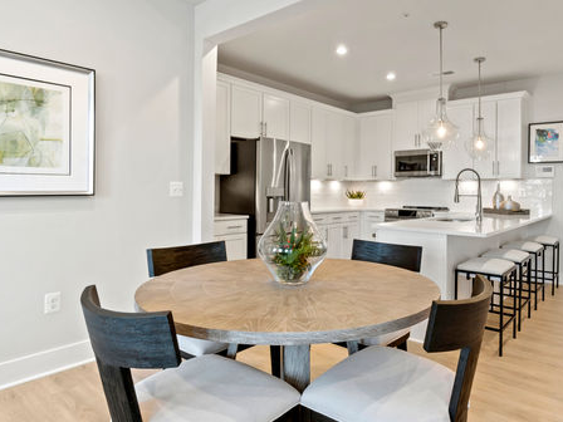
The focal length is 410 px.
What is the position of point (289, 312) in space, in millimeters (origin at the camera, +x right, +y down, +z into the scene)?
(33, 315, 1302)

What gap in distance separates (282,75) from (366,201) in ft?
8.12

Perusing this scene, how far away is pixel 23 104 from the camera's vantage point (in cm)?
255

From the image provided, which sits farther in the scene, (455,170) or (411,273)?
(455,170)

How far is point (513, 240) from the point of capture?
4.45 meters

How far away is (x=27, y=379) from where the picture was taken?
264cm

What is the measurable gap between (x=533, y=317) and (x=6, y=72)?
4.23 meters

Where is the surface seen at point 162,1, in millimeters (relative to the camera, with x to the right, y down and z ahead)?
(-860, -1555, 3092)

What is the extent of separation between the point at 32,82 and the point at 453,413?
2.74 meters

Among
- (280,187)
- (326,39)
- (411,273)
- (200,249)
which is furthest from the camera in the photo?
(280,187)

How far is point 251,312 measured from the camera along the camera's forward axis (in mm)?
1312

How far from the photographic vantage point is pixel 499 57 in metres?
4.01

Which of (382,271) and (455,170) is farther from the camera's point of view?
(455,170)

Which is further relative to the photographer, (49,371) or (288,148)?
(288,148)

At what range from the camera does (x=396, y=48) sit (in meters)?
3.93

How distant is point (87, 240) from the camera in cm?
284

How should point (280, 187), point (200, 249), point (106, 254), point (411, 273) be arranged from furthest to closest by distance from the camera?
point (280, 187) > point (106, 254) > point (200, 249) > point (411, 273)

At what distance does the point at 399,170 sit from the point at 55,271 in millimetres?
4404

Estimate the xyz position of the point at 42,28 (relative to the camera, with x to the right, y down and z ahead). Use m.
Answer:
(-1.40, -1.09, 2.59)

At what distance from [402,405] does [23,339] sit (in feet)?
7.67

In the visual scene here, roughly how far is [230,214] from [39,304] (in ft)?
6.96

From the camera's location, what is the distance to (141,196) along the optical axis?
10.0 ft

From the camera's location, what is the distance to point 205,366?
1.50 m
